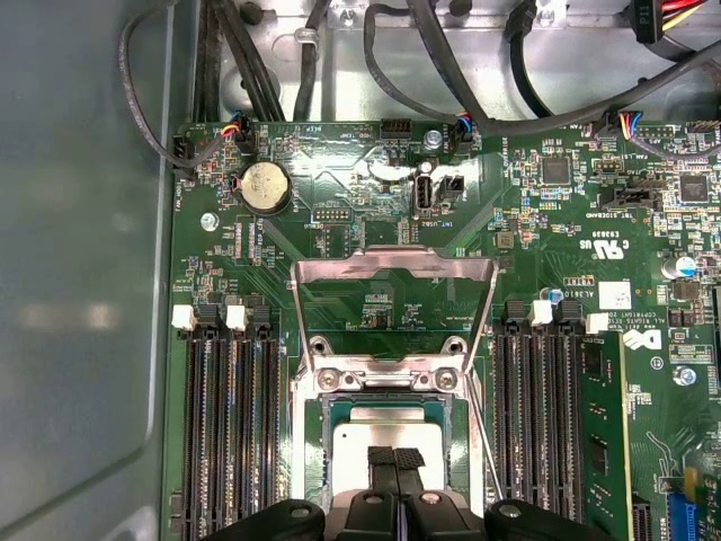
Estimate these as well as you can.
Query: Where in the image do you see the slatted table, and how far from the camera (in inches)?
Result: The camera can't see the slatted table from here.
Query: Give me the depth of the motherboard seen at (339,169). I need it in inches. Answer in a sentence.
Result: Measured from the camera, the motherboard seen at (339,169) is 7.5 inches away.
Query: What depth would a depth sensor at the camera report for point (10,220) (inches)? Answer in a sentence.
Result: The estimated depth of point (10,220) from the camera is 4.2 inches.
